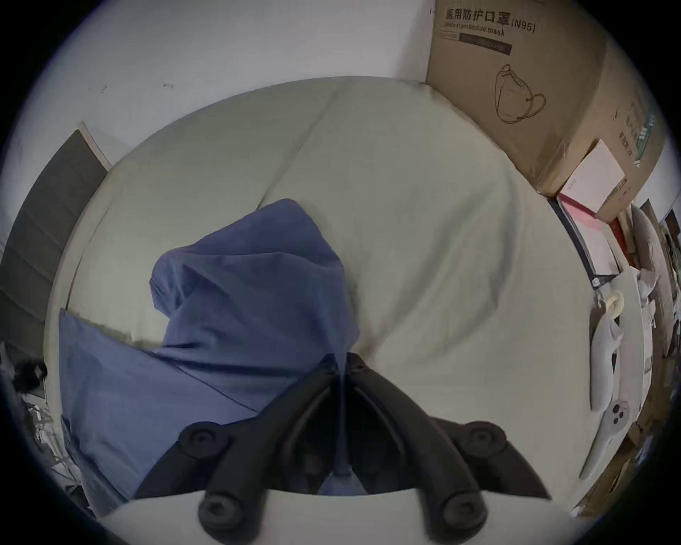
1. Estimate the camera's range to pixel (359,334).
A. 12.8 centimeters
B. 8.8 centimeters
A
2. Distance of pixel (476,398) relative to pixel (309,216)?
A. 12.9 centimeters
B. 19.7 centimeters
B
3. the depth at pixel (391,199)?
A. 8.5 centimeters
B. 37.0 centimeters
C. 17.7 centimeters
C
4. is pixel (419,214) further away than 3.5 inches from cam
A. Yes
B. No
A
